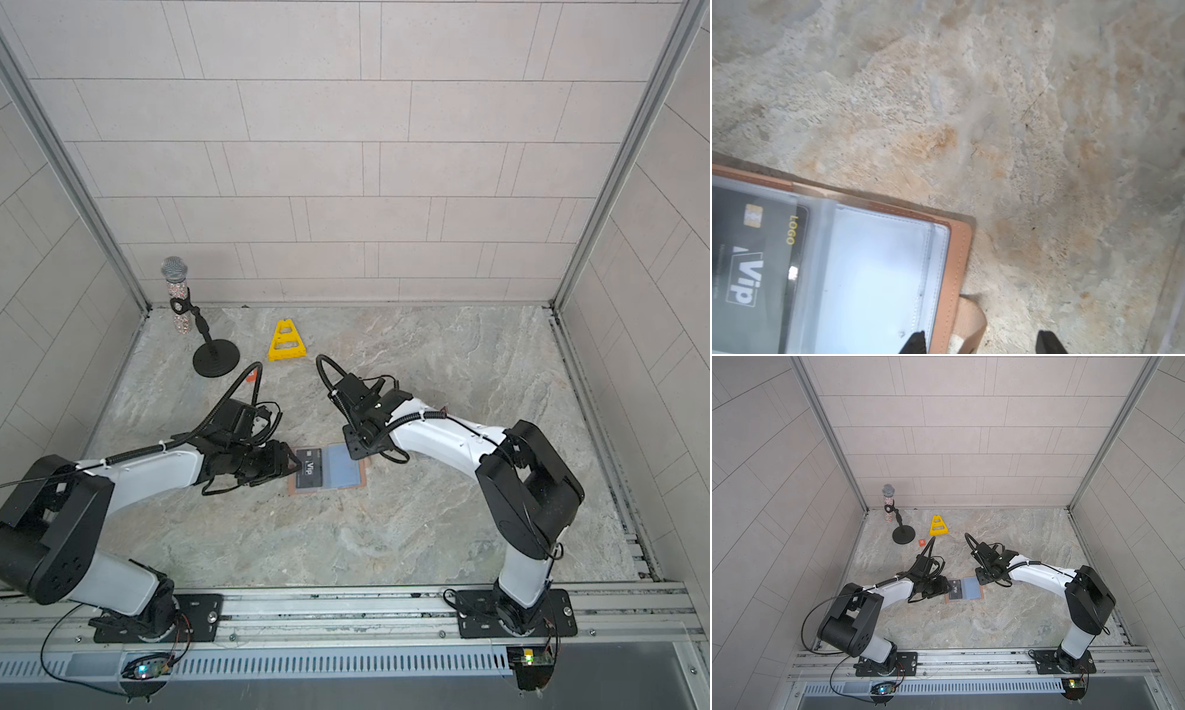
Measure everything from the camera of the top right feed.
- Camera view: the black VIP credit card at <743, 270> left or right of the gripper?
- Left
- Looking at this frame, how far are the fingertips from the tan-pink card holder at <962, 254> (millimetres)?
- 60 millimetres
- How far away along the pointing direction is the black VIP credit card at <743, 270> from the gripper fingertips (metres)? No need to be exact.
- 0.05 metres
